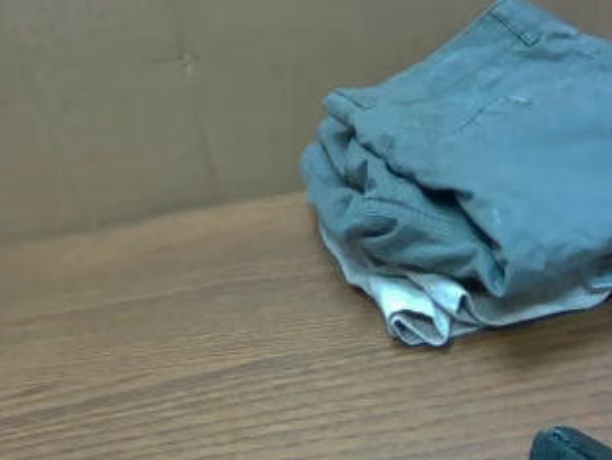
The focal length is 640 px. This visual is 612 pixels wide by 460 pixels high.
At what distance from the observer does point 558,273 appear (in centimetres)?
35.0

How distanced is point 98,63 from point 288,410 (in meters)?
0.389

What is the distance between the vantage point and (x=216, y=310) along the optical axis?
47.5 cm

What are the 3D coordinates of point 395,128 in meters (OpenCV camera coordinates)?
(0.061, -0.071, 0.455)

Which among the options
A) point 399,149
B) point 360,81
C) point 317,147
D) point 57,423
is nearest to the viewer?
point 57,423

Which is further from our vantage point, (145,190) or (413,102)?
(145,190)

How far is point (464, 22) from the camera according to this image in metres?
0.594

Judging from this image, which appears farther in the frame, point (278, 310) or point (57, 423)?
point (278, 310)

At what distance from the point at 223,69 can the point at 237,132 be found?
2.48 inches

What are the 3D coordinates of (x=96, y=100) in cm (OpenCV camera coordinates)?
(-20.5, -12.7, 60.1)

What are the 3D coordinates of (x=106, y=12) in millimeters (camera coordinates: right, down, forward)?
(-184, -200, 565)

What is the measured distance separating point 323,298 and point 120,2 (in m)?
0.330

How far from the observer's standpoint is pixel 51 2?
1.827ft

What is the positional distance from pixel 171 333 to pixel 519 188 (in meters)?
0.252

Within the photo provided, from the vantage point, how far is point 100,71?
589 millimetres

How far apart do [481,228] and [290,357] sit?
0.143m

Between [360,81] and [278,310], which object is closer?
[278,310]

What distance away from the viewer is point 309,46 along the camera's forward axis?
23.36 inches

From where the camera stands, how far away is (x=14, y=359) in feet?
1.503

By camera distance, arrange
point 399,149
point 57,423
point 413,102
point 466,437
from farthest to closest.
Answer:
point 413,102 → point 399,149 → point 57,423 → point 466,437

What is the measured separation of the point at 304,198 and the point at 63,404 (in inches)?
12.16

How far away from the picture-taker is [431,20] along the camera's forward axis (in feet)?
1.939

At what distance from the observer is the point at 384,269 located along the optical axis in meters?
0.420
